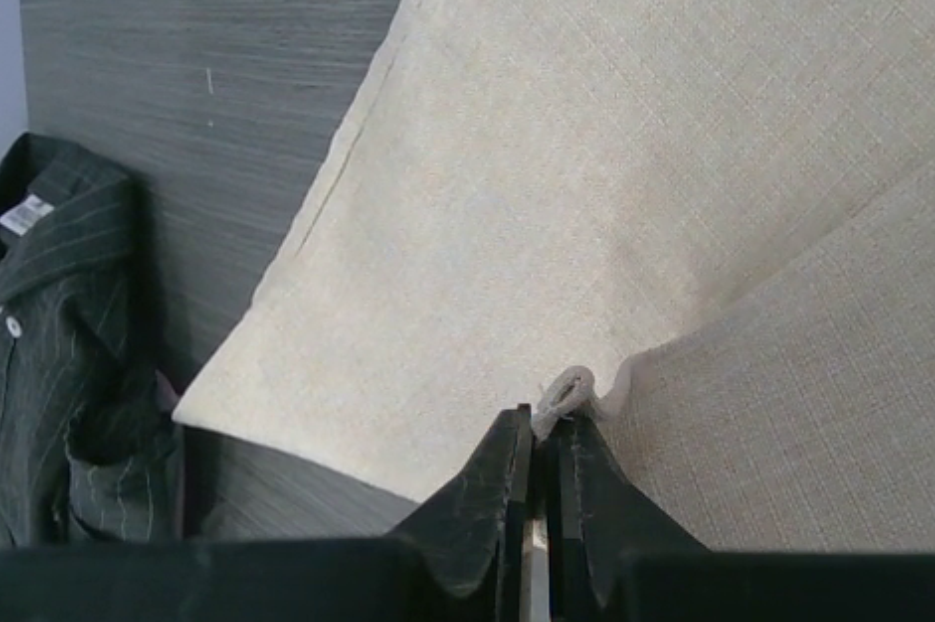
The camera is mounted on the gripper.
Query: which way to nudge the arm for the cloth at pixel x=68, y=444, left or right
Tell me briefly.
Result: Left!
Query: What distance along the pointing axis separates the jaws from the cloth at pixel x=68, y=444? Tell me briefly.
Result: Estimated 3.6 in.
